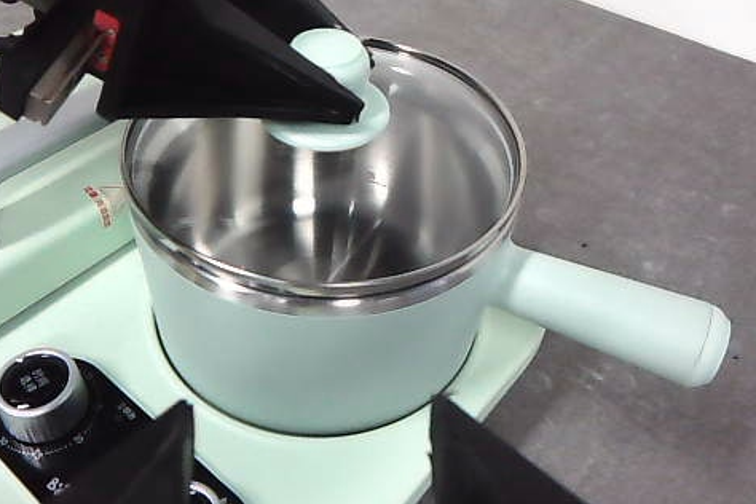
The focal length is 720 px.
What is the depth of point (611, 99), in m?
0.558
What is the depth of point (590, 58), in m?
0.598
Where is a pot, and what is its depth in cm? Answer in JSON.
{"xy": [313, 350], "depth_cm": 25.0}
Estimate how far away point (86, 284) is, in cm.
34.5
